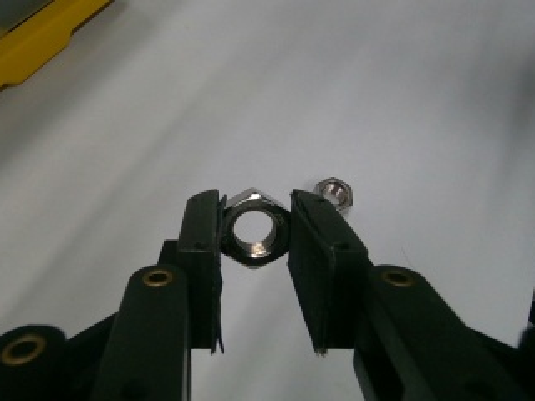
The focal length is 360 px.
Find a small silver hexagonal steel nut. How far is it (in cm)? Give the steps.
Location: (331, 187)
Opposite edges: (321, 181), (352, 204)
Span in the image = sqrt((352 - 321)^2 + (204 - 181)^2) = 39 px
Real span: about 2.1 cm
Distance from the camera = focal length * real span / span in the image = 360 * 2.1 / 39 = 19.4 cm
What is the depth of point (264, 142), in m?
0.233
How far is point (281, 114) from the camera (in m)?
0.244
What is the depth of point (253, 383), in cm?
16.7
